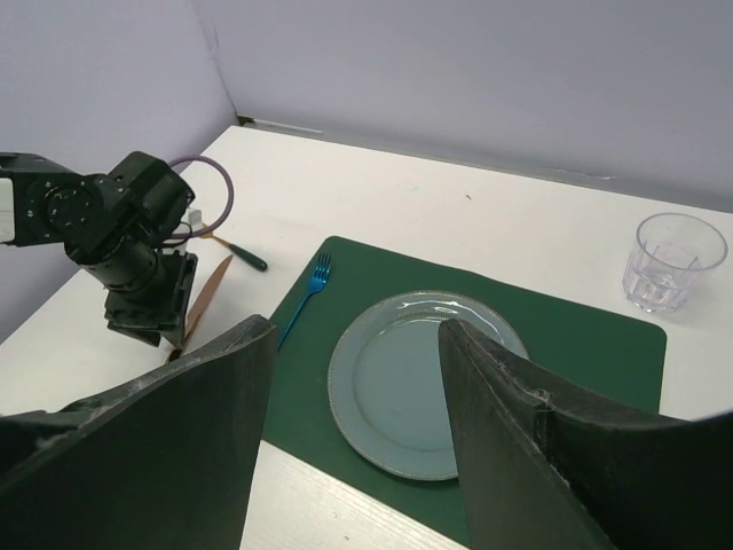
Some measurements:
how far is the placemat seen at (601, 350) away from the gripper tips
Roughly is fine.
0.44 metres
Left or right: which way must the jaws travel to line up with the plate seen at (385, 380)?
right
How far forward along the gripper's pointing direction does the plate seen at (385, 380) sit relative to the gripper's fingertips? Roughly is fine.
0.15 metres
